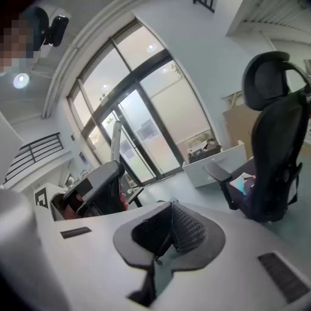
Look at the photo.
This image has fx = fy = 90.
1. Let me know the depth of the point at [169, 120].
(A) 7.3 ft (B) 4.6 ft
A
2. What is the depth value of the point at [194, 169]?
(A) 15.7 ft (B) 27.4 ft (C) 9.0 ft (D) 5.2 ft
D
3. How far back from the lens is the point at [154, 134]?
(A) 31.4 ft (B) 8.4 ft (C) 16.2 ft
B
